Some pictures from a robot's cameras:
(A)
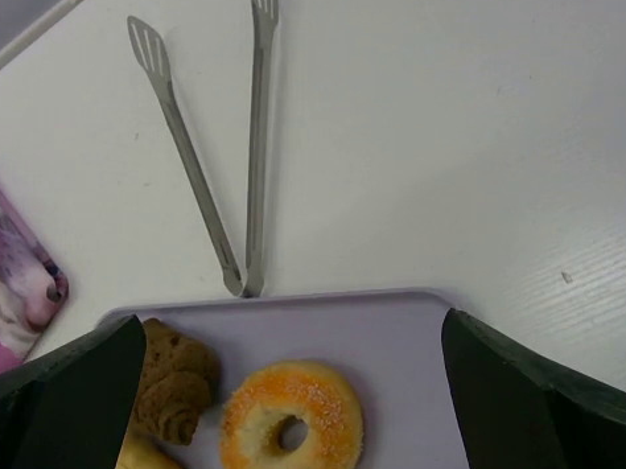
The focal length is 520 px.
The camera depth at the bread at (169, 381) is 0.327 metres.
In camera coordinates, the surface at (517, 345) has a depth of 0.113 metres.
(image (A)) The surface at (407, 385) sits 0.311 metres from the camera.
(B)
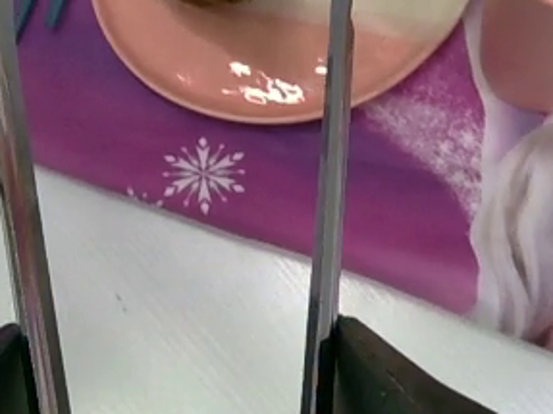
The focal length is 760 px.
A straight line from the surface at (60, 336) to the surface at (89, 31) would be 0.166 metres long.
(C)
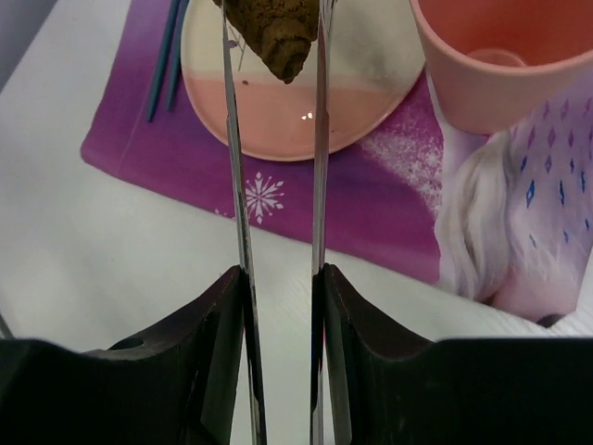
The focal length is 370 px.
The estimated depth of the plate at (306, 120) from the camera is 0.278 metres.
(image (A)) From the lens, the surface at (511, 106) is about 0.329 metres away.
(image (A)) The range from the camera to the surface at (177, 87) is 0.463 metres.
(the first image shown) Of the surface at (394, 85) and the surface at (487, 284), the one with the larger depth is the surface at (394, 85).
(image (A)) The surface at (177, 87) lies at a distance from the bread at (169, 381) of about 0.262 metres.
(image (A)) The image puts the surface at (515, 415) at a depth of 0.097 metres.
